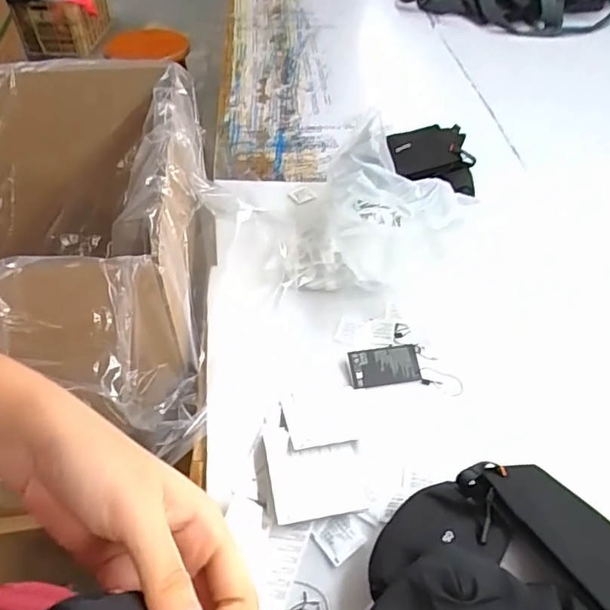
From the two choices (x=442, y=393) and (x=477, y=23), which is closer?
(x=442, y=393)

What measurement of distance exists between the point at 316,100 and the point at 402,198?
0.703 m

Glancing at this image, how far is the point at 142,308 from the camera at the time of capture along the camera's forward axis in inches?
23.41

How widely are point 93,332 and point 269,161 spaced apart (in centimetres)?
62.5

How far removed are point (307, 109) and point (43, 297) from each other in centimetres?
89.0

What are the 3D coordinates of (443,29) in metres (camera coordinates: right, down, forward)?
(0.458, -0.909, 1.736)

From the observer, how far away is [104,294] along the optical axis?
54.6 cm

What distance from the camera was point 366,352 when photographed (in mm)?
699

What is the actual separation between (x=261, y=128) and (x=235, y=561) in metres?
1.089

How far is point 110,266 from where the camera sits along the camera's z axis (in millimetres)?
556

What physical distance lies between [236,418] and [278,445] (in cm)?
6.8

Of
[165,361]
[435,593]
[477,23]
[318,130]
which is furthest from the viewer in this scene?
[477,23]

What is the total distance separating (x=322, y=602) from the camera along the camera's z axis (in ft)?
1.649

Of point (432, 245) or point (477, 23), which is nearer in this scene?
point (432, 245)

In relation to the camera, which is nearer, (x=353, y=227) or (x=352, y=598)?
(x=352, y=598)

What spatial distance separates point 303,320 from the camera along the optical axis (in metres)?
0.746

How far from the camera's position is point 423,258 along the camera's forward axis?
764 millimetres

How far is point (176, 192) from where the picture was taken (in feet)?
2.126

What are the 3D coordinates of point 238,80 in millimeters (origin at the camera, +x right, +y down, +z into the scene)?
(-174, -590, 1381)

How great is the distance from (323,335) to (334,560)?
11.62 inches

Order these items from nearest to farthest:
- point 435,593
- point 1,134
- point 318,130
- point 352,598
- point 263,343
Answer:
point 435,593
point 352,598
point 263,343
point 1,134
point 318,130

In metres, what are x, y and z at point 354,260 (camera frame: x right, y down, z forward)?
(0.072, -0.065, 0.764)

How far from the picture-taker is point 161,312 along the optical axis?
60.6 centimetres
